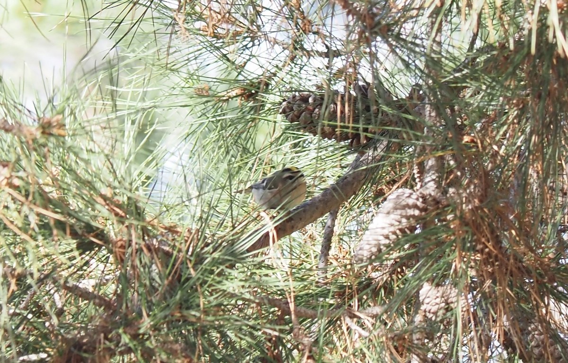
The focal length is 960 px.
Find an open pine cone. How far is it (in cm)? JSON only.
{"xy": [340, 115], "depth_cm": 100.1}
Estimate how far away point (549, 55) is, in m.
0.783
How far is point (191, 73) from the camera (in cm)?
106.9
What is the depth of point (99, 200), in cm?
76.0
